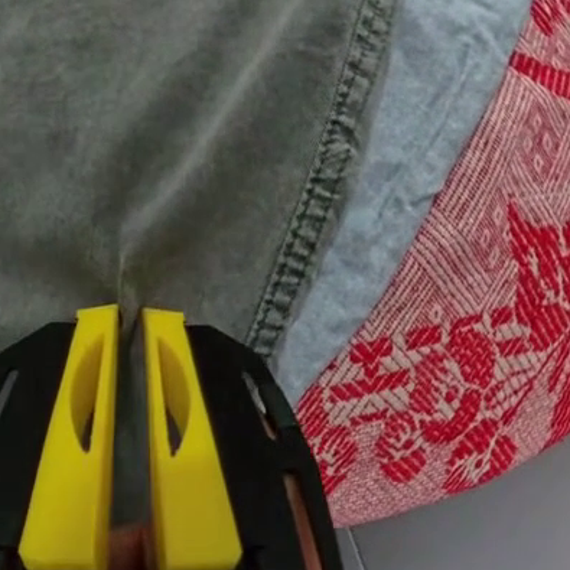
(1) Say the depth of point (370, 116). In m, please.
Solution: That's 0.219 metres.
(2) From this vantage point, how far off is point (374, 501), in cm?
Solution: Somewhere near 29.2 centimetres.
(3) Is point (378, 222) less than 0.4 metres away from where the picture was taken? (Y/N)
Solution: Y
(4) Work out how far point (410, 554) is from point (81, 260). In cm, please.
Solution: I'd say 63.2 centimetres.
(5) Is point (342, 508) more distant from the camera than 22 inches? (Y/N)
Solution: N
